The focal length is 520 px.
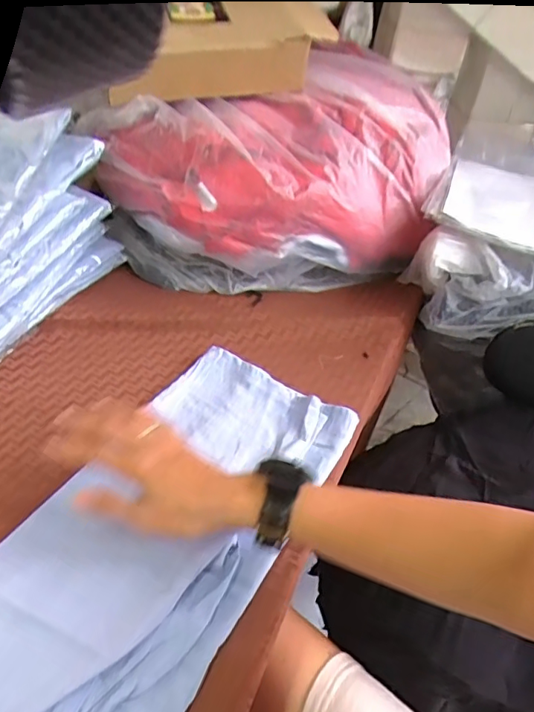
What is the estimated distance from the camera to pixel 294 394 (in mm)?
623

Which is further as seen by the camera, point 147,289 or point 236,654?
point 147,289

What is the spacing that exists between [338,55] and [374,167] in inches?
9.78

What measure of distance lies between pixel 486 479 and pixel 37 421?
0.503 metres

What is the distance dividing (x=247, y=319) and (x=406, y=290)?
27.0 cm

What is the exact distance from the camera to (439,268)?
69.1 centimetres

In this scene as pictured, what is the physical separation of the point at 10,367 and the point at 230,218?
0.323 m

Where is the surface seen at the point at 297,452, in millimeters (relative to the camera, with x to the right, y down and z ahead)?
(33, 104, 555)

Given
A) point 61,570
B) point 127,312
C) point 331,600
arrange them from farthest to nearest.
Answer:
point 127,312 > point 331,600 > point 61,570

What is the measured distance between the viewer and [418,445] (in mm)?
642

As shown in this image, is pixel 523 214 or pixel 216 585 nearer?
pixel 216 585

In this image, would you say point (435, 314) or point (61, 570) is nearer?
point (61, 570)

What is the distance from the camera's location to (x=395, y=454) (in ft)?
2.148

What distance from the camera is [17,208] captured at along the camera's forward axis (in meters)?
0.574

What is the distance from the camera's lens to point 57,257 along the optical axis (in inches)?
25.02

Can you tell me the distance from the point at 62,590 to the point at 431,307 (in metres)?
0.578

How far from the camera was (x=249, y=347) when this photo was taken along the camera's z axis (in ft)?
2.261

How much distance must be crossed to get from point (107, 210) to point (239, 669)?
0.545 metres

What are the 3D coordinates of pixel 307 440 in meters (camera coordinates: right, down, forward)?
(0.045, 0.093, 0.567)

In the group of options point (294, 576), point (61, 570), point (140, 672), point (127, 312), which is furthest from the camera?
point (127, 312)

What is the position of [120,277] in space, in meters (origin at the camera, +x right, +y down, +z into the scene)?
(-0.217, -0.115, 0.762)

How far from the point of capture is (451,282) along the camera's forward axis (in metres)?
0.708

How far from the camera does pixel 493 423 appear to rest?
25.17 inches
